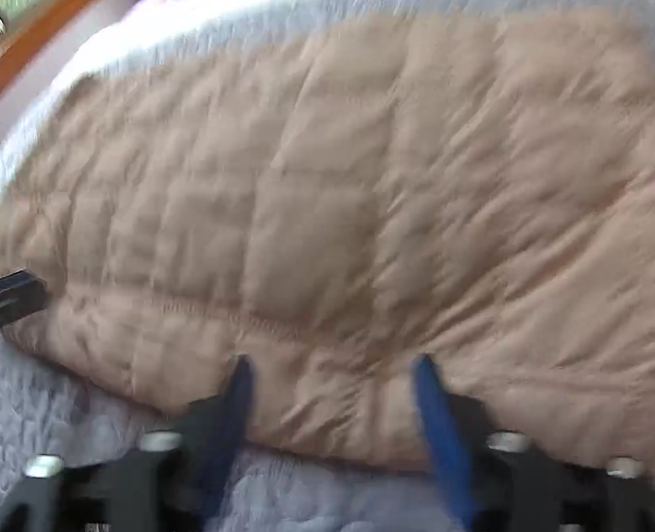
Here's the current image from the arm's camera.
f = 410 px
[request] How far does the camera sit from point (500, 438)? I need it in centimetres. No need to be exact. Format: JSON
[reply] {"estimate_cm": 8}
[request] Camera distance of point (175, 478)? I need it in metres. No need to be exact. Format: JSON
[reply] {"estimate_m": 0.07}
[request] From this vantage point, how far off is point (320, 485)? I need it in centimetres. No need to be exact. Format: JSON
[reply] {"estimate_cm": 15}
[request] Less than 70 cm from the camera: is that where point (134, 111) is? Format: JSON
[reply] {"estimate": true}
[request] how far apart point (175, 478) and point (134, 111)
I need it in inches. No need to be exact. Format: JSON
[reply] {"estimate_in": 12}
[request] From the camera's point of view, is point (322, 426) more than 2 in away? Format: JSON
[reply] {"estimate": true}
